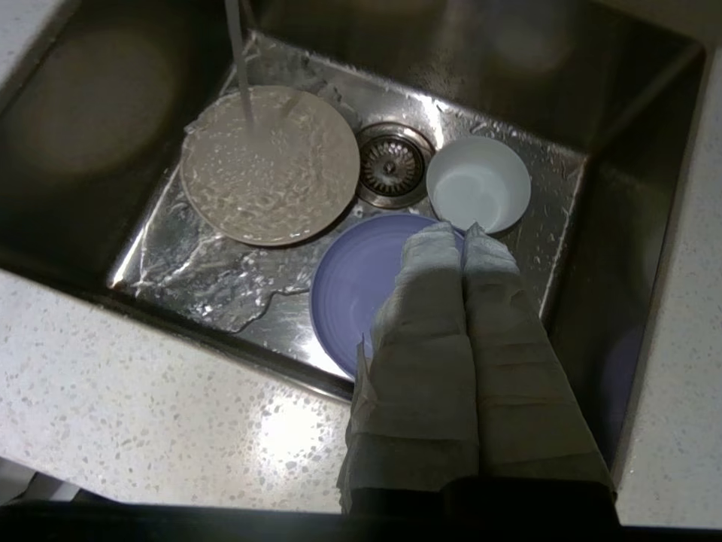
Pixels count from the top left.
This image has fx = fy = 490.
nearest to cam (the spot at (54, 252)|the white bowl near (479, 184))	The spot at (54, 252)
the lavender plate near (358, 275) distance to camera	0.533 m
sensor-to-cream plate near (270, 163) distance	0.567 m
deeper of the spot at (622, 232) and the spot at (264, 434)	The spot at (622, 232)
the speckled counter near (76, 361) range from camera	0.314 m
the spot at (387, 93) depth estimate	0.620 m
